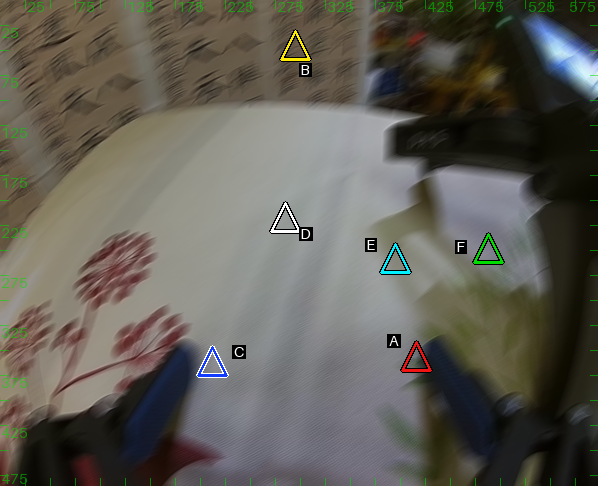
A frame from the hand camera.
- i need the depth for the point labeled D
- Approx. 164 mm.
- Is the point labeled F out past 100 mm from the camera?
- Yes.
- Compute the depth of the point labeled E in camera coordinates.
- Approx. 142 mm.
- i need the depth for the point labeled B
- Approx. 613 mm.
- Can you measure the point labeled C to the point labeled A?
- Approx. 89 mm.
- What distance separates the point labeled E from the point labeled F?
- Approx. 66 mm.
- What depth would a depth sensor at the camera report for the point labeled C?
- Approx. 109 mm.
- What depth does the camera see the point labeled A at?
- Approx. 107 mm.
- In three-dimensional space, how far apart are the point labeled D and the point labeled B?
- Approx. 682 mm.
